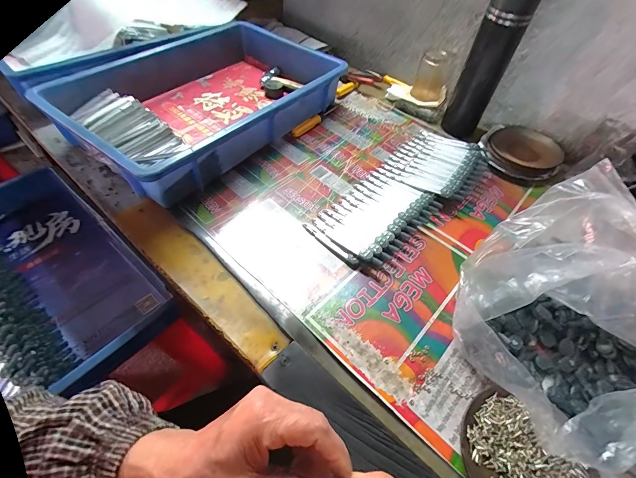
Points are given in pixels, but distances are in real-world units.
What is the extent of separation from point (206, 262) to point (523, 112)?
0.60 metres

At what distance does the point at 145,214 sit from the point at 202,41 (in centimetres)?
38.3

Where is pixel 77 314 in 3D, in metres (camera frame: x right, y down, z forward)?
(-0.380, 0.120, 0.495)

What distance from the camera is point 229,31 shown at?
0.64m

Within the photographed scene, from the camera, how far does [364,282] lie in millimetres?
388

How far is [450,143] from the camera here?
541 mm

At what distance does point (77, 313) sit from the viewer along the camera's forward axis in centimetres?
49.6

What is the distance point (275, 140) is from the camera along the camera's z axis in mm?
529

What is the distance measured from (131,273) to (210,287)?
0.832 feet

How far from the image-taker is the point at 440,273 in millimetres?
398

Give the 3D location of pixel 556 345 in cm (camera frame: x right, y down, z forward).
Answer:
(26.4, 11.8, 34.2)

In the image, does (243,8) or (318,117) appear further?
(243,8)

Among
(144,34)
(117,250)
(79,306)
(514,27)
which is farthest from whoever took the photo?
(144,34)

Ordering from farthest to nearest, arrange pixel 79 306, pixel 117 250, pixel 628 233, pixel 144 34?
pixel 144 34, pixel 117 250, pixel 79 306, pixel 628 233

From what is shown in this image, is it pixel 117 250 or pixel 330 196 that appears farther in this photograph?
pixel 117 250

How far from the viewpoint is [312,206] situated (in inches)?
18.07

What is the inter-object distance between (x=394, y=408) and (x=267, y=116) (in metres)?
0.41

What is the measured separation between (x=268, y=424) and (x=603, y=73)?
0.66 m

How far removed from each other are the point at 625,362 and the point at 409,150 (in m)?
0.40

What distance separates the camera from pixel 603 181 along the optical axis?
1.268 feet

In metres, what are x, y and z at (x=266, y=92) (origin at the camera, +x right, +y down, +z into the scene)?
(-0.102, -0.288, 0.618)

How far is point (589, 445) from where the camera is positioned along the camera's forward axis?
0.27m

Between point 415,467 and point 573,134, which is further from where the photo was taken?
point 573,134
